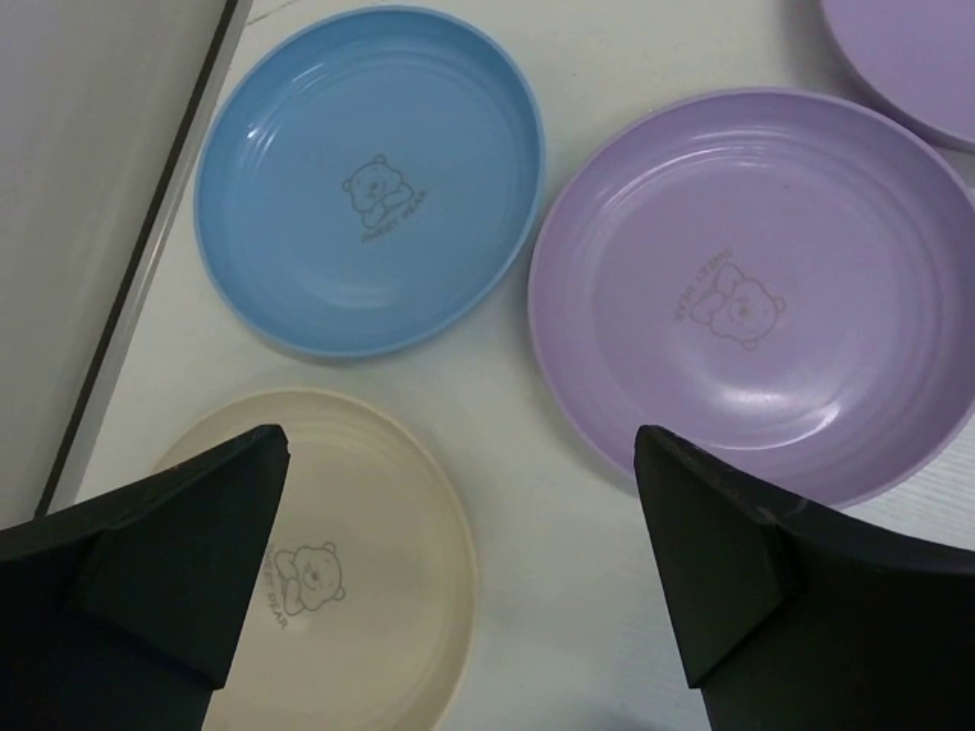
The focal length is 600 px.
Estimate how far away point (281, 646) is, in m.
0.31
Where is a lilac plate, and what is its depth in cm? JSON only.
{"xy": [747, 312], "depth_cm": 28.4}
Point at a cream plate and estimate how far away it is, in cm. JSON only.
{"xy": [351, 564], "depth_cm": 30.7}
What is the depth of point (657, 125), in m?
0.29
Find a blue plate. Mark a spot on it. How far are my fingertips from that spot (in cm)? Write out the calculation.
Where the fingertips would meet: pixel (468, 439), depth ≈ 14.9 cm
Blue plate: pixel (374, 175), depth ≈ 33.6 cm
Ahead = object depth - fingertip depth = 33.6 - 14.9 = 18.7 cm
Right of the fingertips ≈ -6.1 cm
Down from the fingertips ≈ -12.8 cm
Distance = √(ahead² + right² + down²) = √(18.7² + (-6.1)² + (-12.8)²) = 23.5 cm
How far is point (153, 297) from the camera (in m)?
0.36
